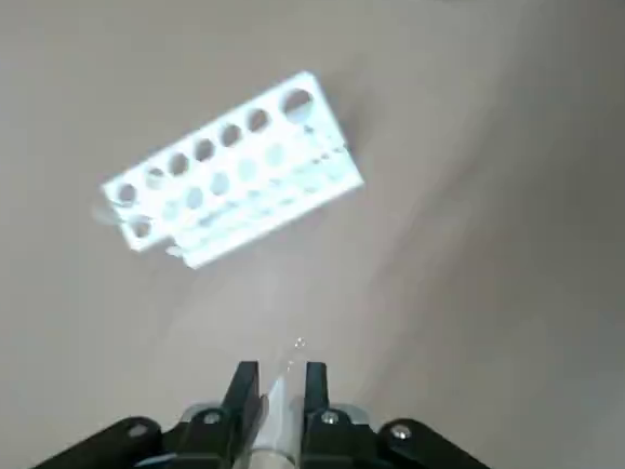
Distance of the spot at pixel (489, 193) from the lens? Somewhere near 43.6 centimeters.
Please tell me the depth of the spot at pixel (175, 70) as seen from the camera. I'd say 48.4 centimeters.
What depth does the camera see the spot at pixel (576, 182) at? The depth is 42.3 centimeters.
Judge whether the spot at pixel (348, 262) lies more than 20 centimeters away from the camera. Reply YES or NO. YES
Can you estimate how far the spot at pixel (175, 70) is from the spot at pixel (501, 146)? Approximately 36.7 centimeters.
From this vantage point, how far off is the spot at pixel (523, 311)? 43.6 centimeters or so.
